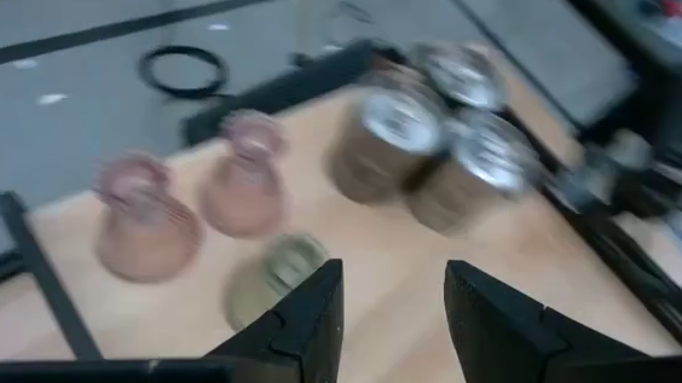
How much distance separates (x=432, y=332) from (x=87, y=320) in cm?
36.5

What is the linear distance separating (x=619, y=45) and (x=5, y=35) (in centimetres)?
190.1

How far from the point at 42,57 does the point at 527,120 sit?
64.22 inches

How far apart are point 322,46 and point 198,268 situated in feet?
5.885

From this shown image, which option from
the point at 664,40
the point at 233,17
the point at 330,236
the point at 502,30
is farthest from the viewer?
the point at 502,30

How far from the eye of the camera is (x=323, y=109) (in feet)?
1.298

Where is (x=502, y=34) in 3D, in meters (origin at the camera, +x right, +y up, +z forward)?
(0.949, 0.923, 2.282)

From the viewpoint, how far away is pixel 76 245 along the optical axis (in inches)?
10.69

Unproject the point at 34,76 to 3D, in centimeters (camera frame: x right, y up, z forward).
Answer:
(-106.7, 39.9, 140.1)

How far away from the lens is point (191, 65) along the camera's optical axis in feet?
5.292

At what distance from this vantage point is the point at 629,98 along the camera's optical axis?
0.766 metres

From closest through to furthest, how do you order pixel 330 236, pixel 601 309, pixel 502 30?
pixel 330 236
pixel 601 309
pixel 502 30

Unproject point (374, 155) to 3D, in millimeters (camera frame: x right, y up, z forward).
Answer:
(26, 27, 298)

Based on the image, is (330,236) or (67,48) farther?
(67,48)

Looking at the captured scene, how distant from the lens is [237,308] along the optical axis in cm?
28.3

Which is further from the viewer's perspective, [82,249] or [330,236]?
[330,236]

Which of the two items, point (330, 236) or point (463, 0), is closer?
point (330, 236)

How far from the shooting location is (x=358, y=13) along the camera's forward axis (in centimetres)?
211.4

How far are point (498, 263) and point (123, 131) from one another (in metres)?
1.344

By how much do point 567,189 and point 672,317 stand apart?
0.256 m

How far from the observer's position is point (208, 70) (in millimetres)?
1631

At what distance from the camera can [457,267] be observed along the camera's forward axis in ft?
0.315

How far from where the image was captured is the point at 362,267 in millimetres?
328
